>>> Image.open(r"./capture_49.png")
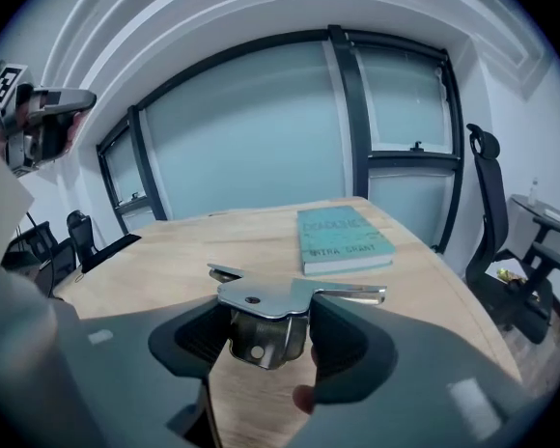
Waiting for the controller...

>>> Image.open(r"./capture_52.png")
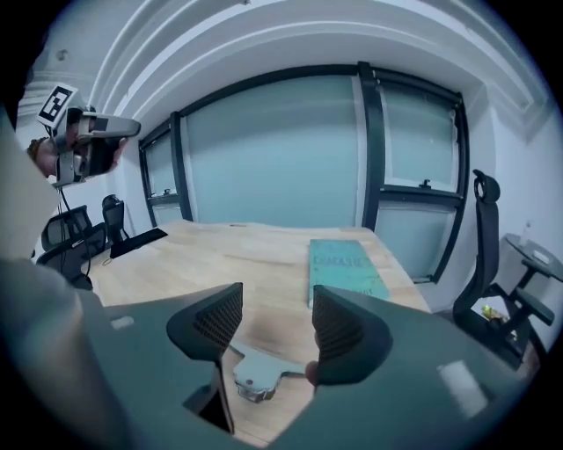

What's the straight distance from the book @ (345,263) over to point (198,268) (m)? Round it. around 0.43 m
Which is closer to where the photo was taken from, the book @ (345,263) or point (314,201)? the book @ (345,263)
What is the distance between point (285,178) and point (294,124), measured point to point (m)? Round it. around 0.38 m
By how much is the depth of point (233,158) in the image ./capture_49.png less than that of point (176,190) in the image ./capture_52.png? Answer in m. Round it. 0.22 m
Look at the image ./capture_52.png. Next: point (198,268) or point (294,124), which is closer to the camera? point (198,268)
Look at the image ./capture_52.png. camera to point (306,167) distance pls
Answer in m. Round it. around 0.86 m
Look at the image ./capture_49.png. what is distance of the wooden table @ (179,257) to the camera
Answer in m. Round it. around 0.35 m
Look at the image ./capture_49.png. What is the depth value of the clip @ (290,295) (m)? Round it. around 0.09 m
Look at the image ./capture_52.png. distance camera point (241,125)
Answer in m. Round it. around 0.86 m
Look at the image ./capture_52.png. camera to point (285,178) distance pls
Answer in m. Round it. around 0.92 m
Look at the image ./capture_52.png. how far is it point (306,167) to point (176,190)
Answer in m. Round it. around 1.25 m
